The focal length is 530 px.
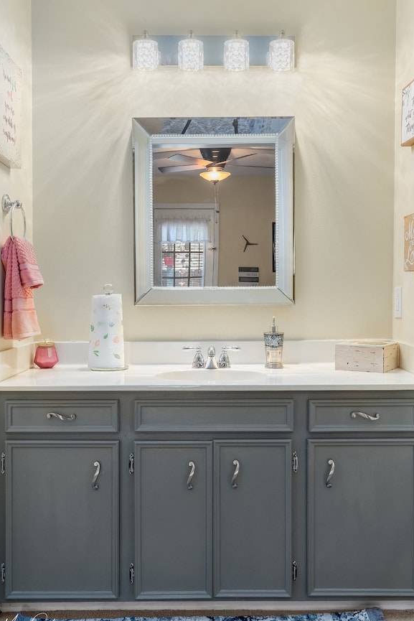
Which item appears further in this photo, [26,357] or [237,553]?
[26,357]

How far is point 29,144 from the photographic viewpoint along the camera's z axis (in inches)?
95.5

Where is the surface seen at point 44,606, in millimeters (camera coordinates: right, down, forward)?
(-616, 1119, 2021)

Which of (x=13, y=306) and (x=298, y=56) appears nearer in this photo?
(x=13, y=306)

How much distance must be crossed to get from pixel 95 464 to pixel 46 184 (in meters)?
1.30

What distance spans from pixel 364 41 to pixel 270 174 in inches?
29.4

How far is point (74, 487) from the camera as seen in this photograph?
77.6 inches

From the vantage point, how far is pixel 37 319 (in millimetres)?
2466

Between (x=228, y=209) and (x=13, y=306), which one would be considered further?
(x=228, y=209)

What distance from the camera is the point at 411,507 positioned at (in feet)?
6.52

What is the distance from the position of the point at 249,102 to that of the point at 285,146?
0.88ft

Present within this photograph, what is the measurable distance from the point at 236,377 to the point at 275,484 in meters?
0.51

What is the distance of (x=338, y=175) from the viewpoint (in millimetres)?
2485

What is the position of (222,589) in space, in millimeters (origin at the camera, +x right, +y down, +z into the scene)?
(56, 1027, 1974)

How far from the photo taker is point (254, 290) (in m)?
2.48

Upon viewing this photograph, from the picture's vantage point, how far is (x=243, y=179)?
246cm

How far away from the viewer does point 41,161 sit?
8.09 ft

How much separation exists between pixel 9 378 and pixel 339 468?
4.33ft

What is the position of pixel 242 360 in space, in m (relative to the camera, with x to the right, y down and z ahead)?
(0.17, 0.23, 2.48)

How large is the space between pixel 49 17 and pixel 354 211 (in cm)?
166

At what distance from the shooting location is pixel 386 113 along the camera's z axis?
2.47 meters
